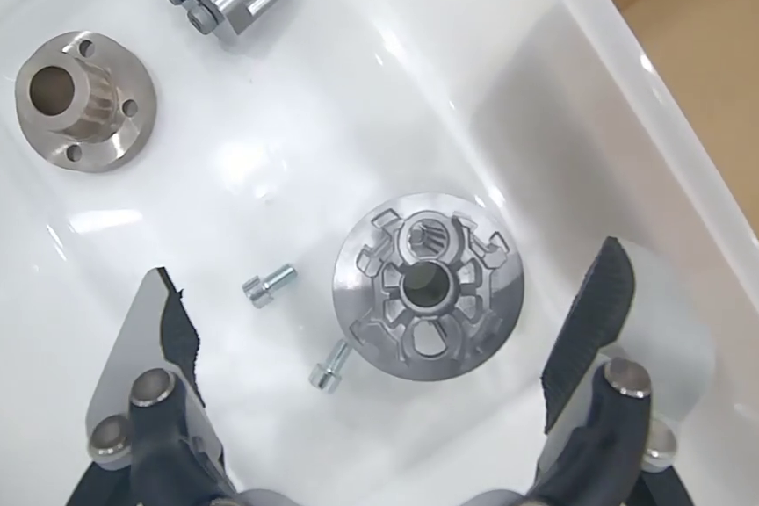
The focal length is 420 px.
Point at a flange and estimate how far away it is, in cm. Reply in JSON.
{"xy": [85, 101], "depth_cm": 15.5}
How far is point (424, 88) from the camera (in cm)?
18.2
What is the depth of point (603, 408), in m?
0.07
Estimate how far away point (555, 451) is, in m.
0.07
